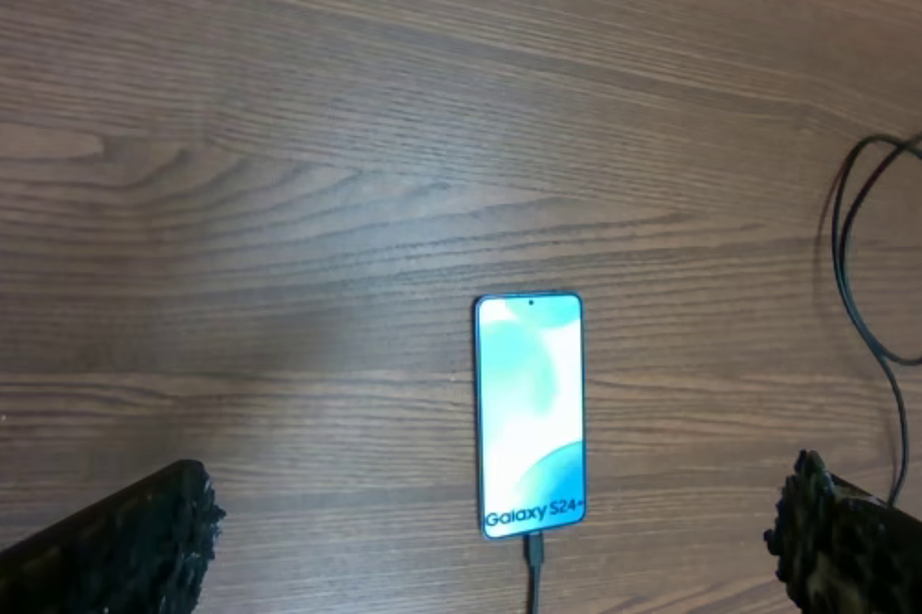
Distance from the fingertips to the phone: 11.9 in.
